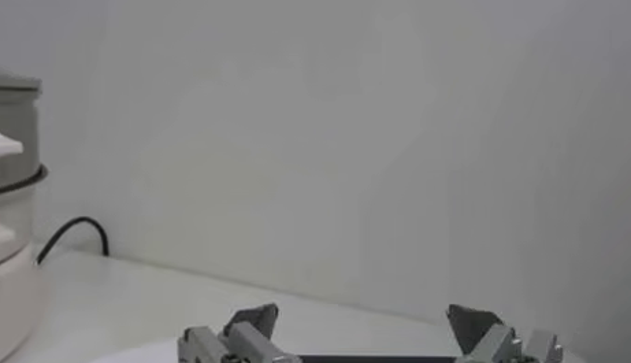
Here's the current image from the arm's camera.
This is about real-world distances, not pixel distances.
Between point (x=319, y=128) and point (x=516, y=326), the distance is 32.3 centimeters.
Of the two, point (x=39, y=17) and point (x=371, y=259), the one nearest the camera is point (x=371, y=259).
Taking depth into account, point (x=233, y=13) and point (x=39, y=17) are 27.2 centimeters apart.
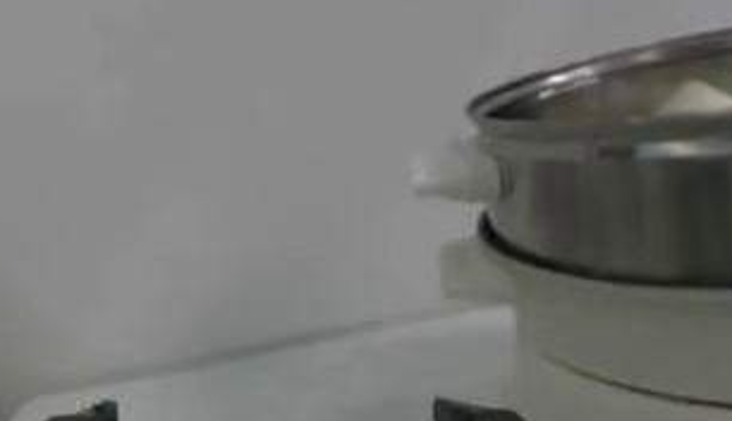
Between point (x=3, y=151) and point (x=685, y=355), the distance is 57.2 centimeters.
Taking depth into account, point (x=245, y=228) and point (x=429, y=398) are 23.2 centimeters apart.
